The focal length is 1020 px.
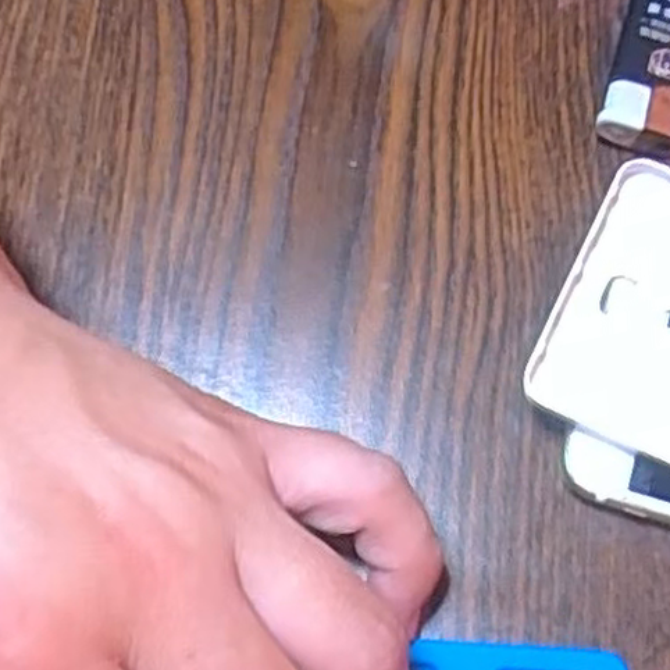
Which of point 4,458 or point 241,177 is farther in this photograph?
point 241,177

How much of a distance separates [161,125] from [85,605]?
15.2cm

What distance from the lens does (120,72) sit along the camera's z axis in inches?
11.40

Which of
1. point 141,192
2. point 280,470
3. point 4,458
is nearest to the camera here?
point 4,458

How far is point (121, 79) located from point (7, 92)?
3.0cm

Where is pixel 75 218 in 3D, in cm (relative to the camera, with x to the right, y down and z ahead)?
(-6.5, -2.9, 27.2)

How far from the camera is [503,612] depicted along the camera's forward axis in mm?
224

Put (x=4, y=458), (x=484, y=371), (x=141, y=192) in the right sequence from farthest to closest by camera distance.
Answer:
(x=141, y=192)
(x=484, y=371)
(x=4, y=458)

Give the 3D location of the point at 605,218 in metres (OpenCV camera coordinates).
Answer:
(0.067, -0.029, 0.249)

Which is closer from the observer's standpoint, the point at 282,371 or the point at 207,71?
the point at 282,371

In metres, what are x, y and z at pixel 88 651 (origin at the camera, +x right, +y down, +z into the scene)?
(-0.038, 0.050, 0.163)

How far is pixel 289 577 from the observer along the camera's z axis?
0.18 metres

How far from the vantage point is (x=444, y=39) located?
0.941 ft

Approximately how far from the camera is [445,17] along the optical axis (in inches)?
11.38

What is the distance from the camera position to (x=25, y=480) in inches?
6.95

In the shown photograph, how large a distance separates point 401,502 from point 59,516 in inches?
2.68

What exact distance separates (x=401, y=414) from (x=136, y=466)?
0.08 metres

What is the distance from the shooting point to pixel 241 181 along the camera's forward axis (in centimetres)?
27.3

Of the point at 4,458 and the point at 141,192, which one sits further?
the point at 141,192

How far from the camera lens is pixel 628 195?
25.0cm

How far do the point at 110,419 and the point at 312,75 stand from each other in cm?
13.0

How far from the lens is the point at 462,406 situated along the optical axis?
9.64 inches

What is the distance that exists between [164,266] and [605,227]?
111mm
